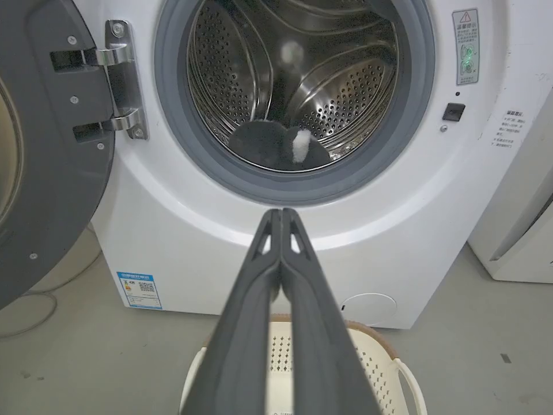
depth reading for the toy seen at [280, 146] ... 19.5 in.
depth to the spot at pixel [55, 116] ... 11.4 in.
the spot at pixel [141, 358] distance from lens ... 21.6 in.
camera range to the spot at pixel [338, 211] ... 17.6 in.
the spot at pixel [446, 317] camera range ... 26.1 in.
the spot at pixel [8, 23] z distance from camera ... 9.1 in.
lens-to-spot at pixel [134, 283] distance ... 21.7 in.
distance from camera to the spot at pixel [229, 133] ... 19.8 in.
